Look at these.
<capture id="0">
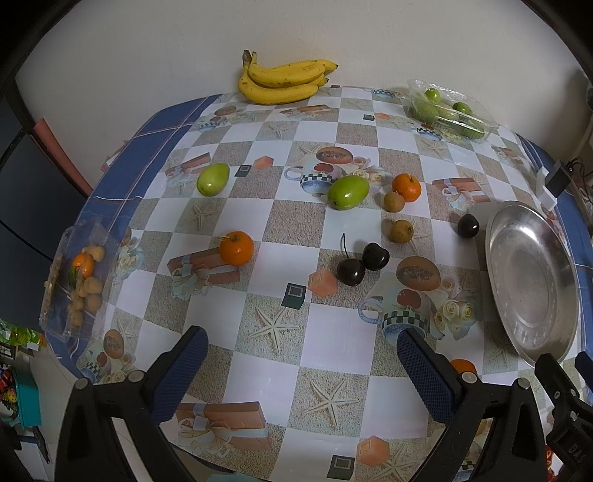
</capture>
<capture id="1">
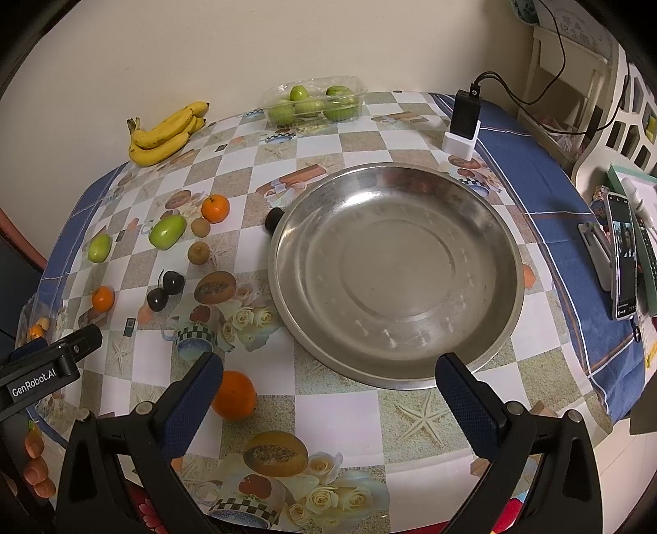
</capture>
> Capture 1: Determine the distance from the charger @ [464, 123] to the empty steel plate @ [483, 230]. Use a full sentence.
The direct distance between the charger @ [464, 123] and the empty steel plate @ [483, 230] works out to 178 mm.
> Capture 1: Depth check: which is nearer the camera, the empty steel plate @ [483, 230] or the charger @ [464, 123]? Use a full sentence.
Looking at the empty steel plate @ [483, 230] and the charger @ [464, 123], what sits nearer the lens is the empty steel plate.
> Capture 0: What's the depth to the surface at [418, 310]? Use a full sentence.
From the lens, the surface at [418, 310] is about 203 mm away.
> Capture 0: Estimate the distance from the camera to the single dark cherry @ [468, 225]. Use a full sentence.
The camera sees the single dark cherry @ [468, 225] at a depth of 217 mm.
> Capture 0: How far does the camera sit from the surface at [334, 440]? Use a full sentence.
In camera coordinates, the surface at [334, 440] has a depth of 158 mm.
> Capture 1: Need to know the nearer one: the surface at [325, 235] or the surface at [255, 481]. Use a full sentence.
Between the surface at [325, 235] and the surface at [255, 481], the one closer to the camera is the surface at [255, 481].
